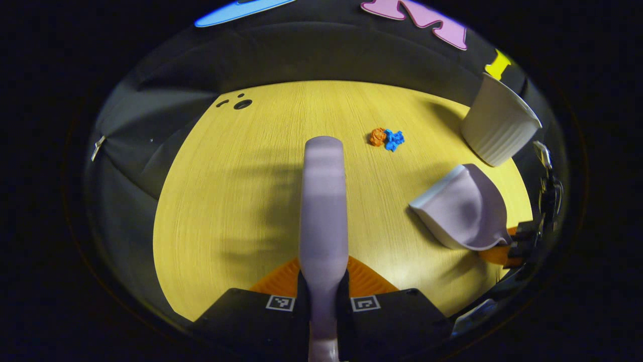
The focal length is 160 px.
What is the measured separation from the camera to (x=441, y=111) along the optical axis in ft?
1.15

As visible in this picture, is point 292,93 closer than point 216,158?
No

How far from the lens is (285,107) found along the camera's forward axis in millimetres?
321

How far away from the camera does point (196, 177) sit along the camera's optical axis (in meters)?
0.23

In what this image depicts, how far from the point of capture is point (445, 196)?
0.21 m

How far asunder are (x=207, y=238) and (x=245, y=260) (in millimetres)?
76

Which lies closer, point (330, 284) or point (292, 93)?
point (330, 284)

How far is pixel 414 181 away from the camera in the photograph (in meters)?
0.23

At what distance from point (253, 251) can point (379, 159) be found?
0.816 ft

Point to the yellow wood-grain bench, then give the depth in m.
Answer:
(241, 201), 0.215 m

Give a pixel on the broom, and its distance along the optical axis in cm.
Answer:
[323, 201], 11.4 cm

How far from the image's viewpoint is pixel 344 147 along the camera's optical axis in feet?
0.87

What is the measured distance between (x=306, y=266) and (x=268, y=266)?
4.28 inches

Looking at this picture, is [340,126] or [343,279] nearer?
[343,279]

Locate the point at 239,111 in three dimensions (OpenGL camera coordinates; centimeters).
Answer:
(-20.1, 20.3, -32.3)

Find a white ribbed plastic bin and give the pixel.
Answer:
[497, 125]

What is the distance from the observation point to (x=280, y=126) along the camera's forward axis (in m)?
0.29

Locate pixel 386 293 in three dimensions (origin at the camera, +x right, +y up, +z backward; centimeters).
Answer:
(3.7, -7.1, -6.6)

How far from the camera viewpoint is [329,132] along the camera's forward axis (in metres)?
0.28

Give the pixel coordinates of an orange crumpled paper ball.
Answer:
(377, 136)

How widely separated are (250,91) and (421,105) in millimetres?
511
